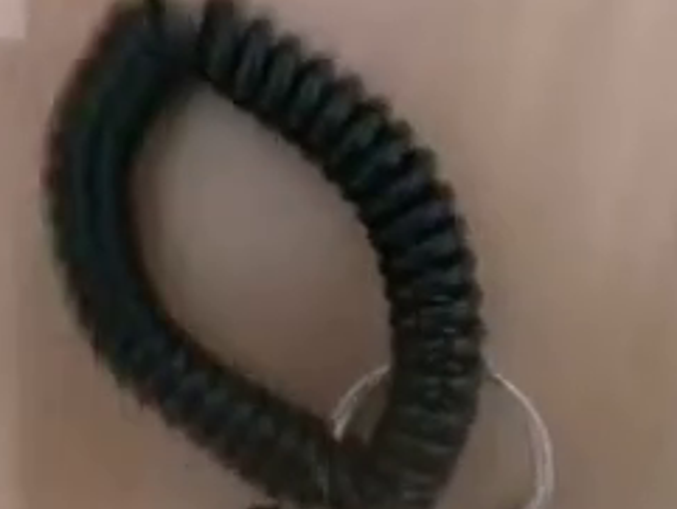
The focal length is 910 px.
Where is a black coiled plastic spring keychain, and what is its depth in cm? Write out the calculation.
Location: (271, 260)
Opposite edges: (61, 102), (475, 406)
Size in the image = √((475 - 61)² + (406 - 102)²) = 514 px
Physical size ≈ 5.4 cm
Depth = focal length × physical size / size in the image = 910 × 5.4 / 514 = 9.6 cm
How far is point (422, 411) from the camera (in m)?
0.097
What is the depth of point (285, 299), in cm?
10.0
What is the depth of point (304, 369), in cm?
10.2
